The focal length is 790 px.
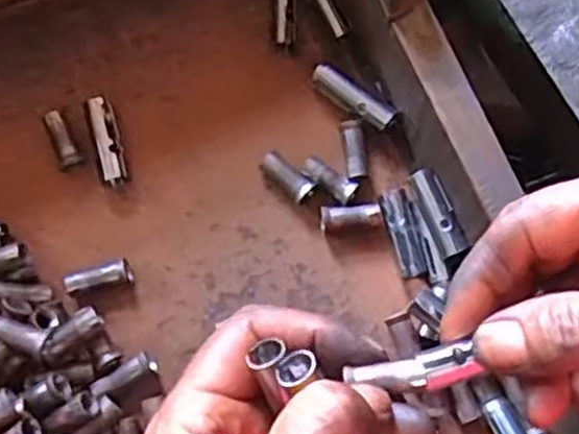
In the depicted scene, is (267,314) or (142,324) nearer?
(267,314)

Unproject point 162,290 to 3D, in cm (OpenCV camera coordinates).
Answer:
(-5.2, 3.1, 33.4)

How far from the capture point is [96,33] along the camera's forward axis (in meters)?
0.36

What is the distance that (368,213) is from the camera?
328 millimetres

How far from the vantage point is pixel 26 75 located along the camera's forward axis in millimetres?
354

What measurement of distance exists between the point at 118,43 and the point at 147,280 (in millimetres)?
108

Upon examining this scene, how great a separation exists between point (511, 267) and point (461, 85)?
89 mm

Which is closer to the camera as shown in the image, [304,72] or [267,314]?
[267,314]

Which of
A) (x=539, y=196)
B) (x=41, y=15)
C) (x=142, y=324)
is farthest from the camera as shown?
(x=41, y=15)

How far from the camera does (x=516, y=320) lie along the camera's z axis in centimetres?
22.8

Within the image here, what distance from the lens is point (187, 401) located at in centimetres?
23.6

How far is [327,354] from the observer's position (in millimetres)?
239

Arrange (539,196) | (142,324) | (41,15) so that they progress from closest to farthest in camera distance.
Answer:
(539,196) → (142,324) → (41,15)

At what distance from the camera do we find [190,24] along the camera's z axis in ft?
1.18

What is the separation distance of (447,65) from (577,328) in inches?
4.88

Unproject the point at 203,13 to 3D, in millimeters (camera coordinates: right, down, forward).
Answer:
(-38, -92, 361)

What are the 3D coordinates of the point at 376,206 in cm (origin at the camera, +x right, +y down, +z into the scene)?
(3.6, -0.5, 33.0)

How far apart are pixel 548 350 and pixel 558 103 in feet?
0.45

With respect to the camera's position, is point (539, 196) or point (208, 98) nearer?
point (539, 196)

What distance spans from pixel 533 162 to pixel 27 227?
0.726ft

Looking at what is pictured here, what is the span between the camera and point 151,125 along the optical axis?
0.35 metres

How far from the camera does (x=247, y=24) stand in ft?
1.17

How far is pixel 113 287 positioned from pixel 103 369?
3.5 cm
